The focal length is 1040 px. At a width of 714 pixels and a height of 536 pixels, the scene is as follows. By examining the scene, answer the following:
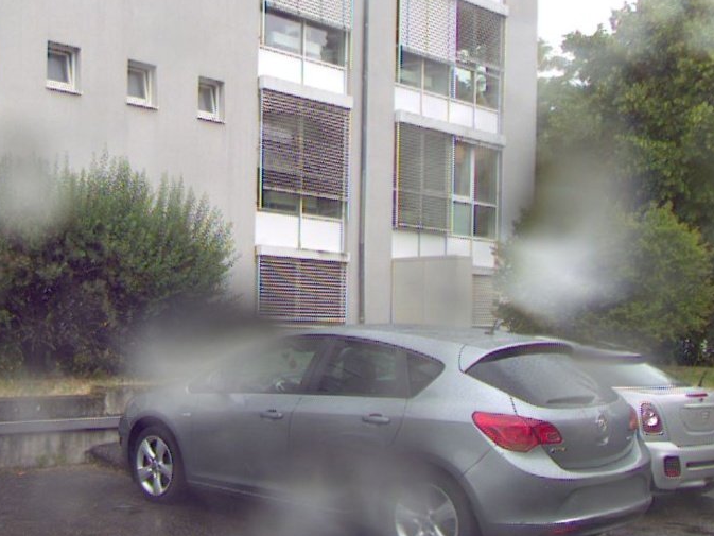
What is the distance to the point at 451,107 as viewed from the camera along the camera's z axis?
26021mm

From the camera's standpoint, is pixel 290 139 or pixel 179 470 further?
pixel 290 139

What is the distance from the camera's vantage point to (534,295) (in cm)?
2184

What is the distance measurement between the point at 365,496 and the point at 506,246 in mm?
16741

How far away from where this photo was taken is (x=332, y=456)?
7.05 m

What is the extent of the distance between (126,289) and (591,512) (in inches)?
248

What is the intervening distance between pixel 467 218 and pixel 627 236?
8077 mm

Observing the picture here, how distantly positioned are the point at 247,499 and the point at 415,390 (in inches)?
90.0

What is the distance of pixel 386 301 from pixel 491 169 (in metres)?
13.1

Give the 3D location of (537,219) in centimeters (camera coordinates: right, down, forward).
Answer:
(350, -93, 2251)

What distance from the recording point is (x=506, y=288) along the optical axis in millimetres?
22250

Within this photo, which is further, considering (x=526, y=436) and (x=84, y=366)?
(x=84, y=366)

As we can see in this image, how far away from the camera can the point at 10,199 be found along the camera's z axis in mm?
11167

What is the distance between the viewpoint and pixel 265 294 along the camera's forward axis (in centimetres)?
2050

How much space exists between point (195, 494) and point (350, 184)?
1471cm

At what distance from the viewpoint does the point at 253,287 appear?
2027 centimetres

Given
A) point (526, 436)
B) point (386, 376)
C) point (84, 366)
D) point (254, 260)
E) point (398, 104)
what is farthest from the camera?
point (398, 104)

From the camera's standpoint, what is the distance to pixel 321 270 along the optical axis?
23.0 metres

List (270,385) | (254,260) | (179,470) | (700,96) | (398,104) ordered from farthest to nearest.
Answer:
(700,96), (398,104), (254,260), (179,470), (270,385)

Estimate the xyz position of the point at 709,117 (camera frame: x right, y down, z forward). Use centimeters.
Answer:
(994, -416, 3362)

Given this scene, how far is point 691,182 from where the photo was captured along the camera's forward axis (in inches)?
1369

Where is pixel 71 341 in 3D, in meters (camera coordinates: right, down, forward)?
(-3.40, 0.83, 12.13)
